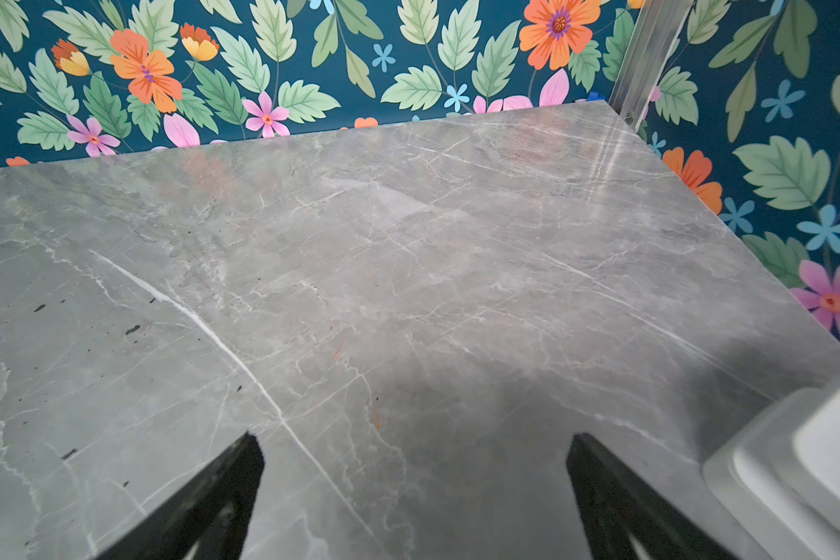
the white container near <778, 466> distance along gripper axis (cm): 1.6
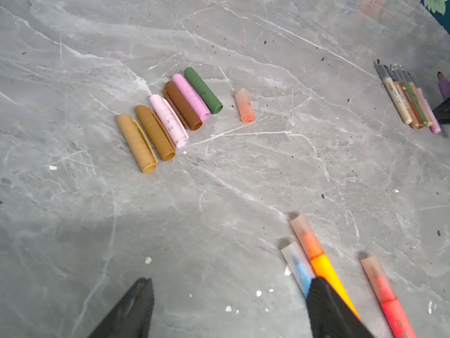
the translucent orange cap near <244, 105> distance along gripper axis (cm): 21.4
